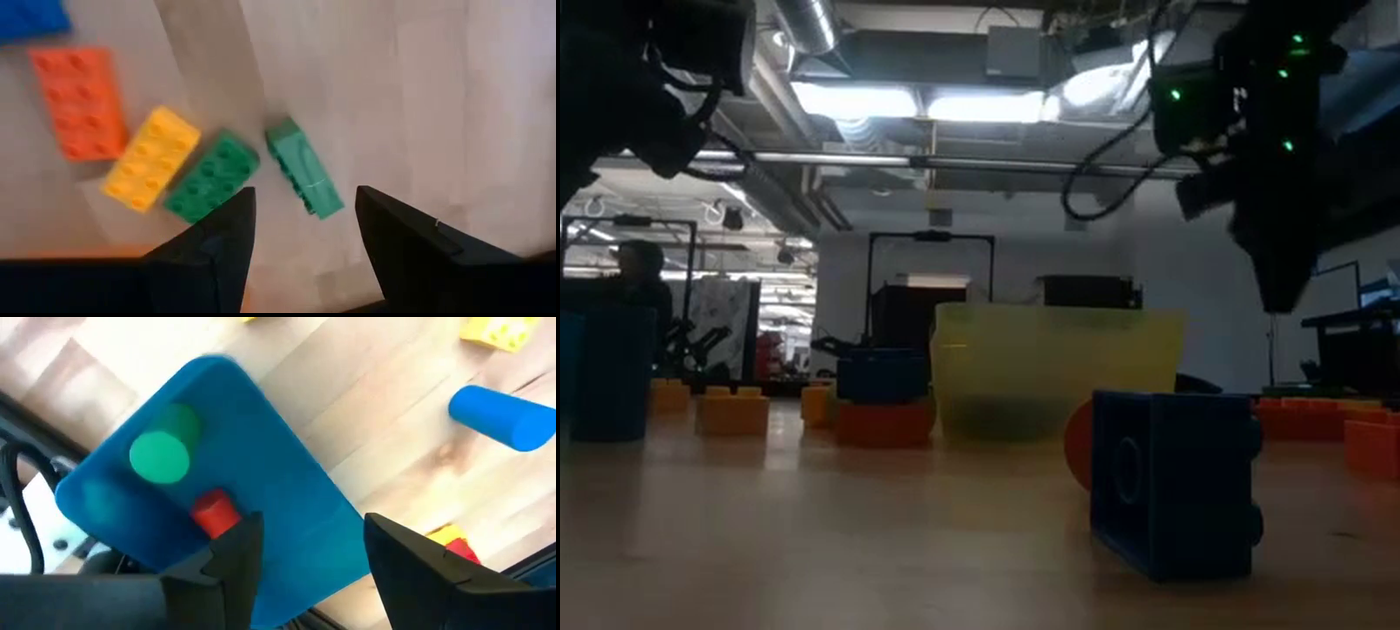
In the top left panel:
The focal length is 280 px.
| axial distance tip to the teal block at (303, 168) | 6.4 centimetres. |
